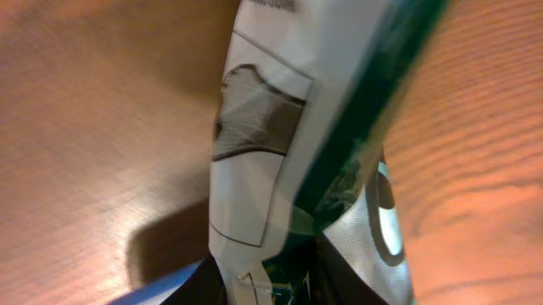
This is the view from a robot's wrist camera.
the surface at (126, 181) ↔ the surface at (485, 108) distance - 0.216 metres
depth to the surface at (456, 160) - 0.174 metres
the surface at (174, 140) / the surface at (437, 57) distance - 0.155 metres
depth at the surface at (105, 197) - 0.148 metres
